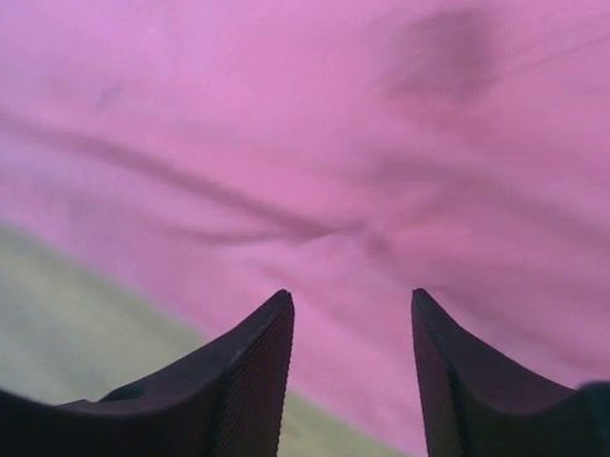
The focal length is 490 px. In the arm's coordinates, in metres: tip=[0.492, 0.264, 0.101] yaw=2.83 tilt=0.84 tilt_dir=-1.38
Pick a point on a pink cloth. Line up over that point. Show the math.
Pink cloth: at (378, 122)
Going straight down, the gripper lands at: (436, 256)
Offset right in the picture ≈ -0.027 m
Offset up in the picture ≈ 0.058 m
Picture right, in the arm's axes = (cos(yaw), sin(yaw)) = (cos(2.83), sin(2.83)) = (-0.952, 0.307)
Picture up, in the arm's axes = (-sin(yaw), cos(yaw)) = (-0.307, -0.952)
Move = offset right * picture right + offset up * picture up = -0.027 * (-0.952, 0.307) + 0.058 * (-0.307, -0.952) = (0.008, -0.064) m
Goal = tip + move = (0.492, 0.264) + (0.008, -0.064) = (0.500, 0.200) m
Distance to move = sqrt(0.008^2 + (-0.064)^2) = 0.064 m
Lined up before moving (within 0.02 m)? 0.064 >= 0.02, so no
